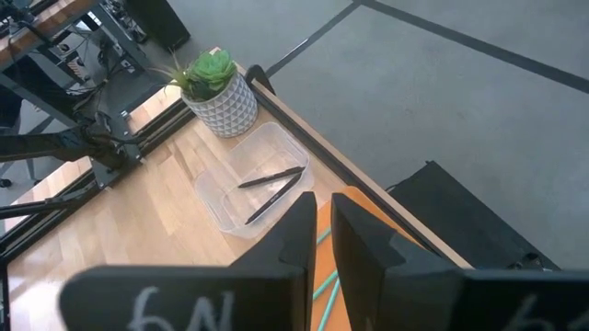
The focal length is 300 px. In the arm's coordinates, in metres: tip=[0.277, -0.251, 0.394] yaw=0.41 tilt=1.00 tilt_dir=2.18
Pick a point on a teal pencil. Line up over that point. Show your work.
Teal pencil: pixel (322, 286)
Going straight down, the gripper lands at: (381, 328)
Offset right in the picture ~ -0.082 m
Offset up in the picture ~ 0.061 m
Picture right, in the arm's axes = (cos(yaw), sin(yaw)) = (cos(0.41), sin(0.41)) = (0.917, 0.399)
Picture up, in the arm's axes = (-sin(yaw), cos(yaw)) = (-0.399, 0.917)
Move = offset right * picture right + offset up * picture up = -0.082 * (0.917, 0.399) + 0.061 * (-0.399, 0.917) = (-0.100, 0.023) m
New position = tip + move = (0.277, -0.251) + (-0.100, 0.023) = (0.177, -0.228) m
Distance to move = sqrt((-0.100)**2 + 0.023**2) = 0.103 m
Lined up to begin with (within 0.02 m)? 0.103 >= 0.02, so no
